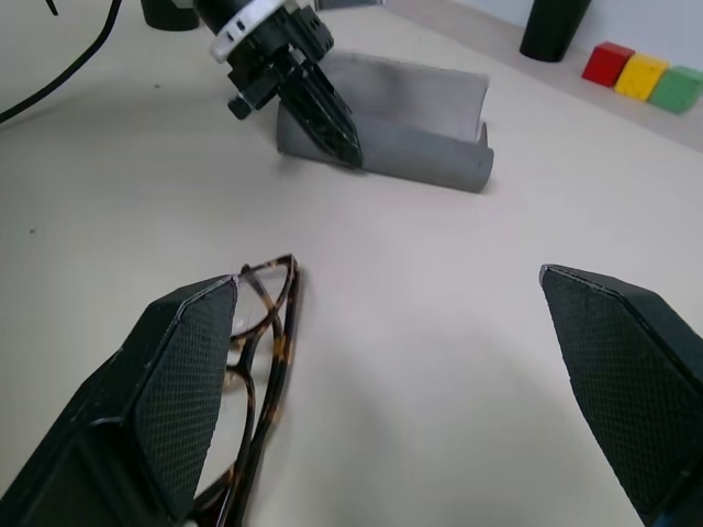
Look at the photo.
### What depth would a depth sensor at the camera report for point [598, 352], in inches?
3.1

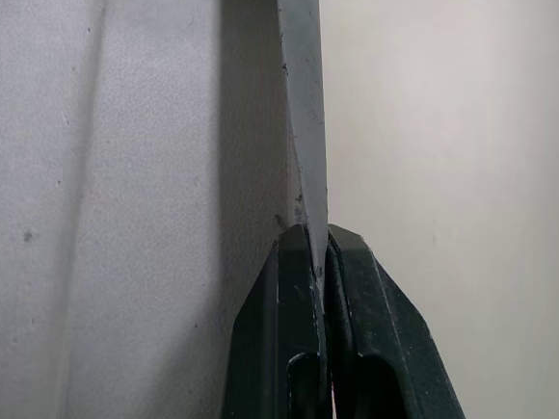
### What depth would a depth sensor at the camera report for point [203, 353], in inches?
3.9

